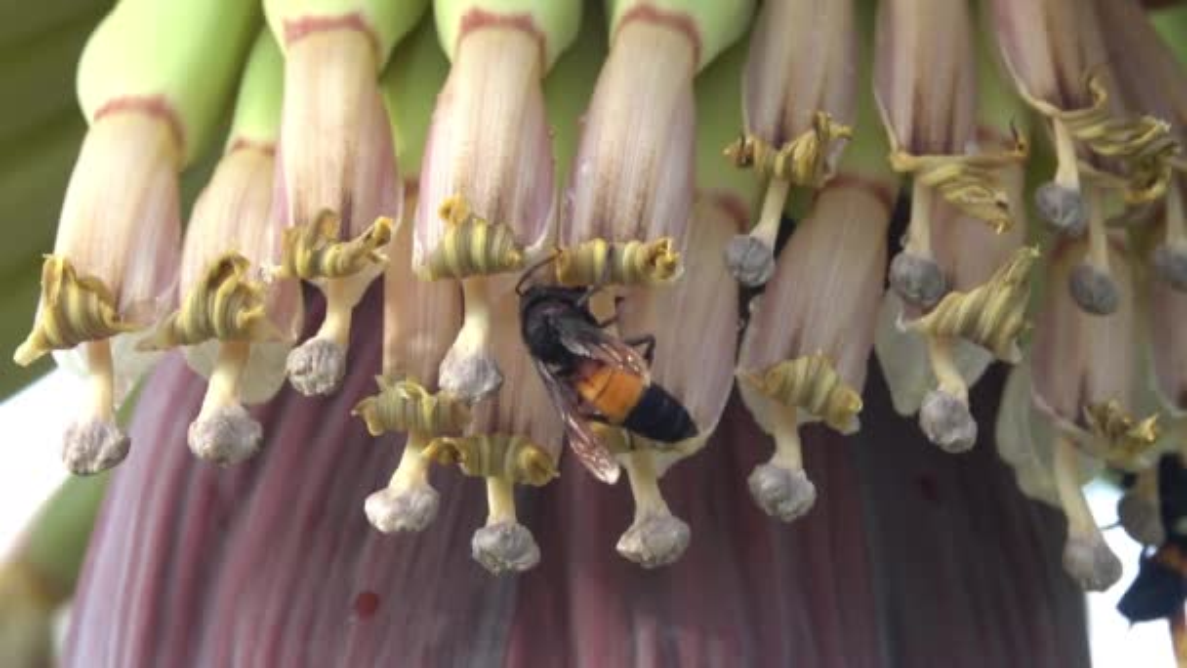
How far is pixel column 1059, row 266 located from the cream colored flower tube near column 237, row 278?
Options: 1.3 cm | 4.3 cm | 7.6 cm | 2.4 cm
7.6 cm

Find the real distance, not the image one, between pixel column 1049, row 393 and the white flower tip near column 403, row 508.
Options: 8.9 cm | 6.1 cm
6.1 cm

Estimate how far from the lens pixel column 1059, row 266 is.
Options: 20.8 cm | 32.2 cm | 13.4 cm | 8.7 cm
32.2 cm

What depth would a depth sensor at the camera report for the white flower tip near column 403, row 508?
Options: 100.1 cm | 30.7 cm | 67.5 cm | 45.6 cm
30.7 cm

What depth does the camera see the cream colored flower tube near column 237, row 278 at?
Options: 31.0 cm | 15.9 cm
31.0 cm

